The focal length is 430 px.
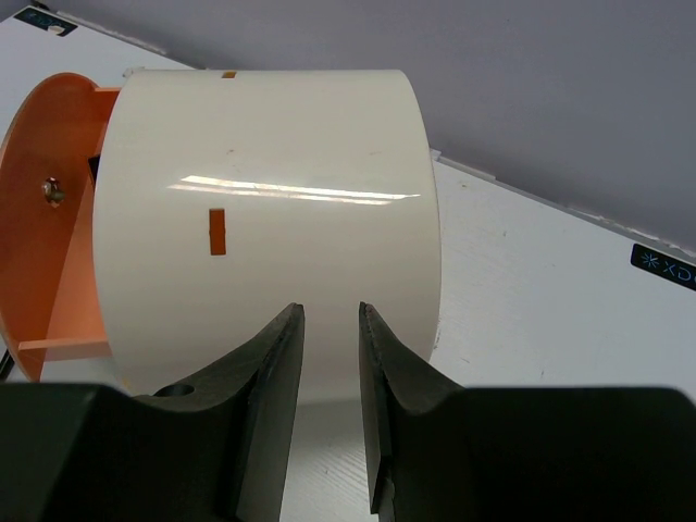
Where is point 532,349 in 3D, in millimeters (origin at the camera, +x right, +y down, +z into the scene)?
(184, 82, 425)

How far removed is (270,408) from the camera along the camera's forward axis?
3.56 inches

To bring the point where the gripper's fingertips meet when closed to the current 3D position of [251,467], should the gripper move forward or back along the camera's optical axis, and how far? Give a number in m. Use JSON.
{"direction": "back", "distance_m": 0.076}

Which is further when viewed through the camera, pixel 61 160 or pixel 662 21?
pixel 662 21

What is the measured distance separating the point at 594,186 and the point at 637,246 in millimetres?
85

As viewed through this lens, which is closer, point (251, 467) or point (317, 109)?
point (251, 467)

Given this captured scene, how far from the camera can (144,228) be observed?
0.642 ft

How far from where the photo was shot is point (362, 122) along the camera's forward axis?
0.738ft

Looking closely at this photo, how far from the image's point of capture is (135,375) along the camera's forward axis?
0.216 metres

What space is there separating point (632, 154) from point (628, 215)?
3.57 inches

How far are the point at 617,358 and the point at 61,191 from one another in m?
0.492

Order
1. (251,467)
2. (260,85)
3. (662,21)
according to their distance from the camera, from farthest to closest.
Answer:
(662,21) > (260,85) > (251,467)

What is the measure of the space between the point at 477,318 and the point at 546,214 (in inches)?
6.79

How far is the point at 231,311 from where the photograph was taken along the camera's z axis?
0.205 m

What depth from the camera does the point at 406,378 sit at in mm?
84

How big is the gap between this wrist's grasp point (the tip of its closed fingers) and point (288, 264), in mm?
62

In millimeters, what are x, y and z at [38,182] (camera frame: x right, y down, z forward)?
(-170, -47, 232)

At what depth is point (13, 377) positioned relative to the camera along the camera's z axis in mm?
397

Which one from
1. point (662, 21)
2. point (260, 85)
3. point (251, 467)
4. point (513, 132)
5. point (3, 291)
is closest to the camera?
point (251, 467)

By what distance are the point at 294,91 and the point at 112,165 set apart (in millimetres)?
103

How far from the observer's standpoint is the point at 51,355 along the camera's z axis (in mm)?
213

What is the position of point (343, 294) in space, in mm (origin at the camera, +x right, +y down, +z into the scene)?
(-3, 13, 211)

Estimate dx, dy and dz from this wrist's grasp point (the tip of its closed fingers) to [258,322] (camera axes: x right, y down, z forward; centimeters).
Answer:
(-3.8, 1.0, 6.0)

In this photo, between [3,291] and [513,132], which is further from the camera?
[513,132]

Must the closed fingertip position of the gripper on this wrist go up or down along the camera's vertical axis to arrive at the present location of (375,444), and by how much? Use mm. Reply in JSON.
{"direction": "down", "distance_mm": 17}

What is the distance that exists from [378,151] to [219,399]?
173mm

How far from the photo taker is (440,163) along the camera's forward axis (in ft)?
1.798
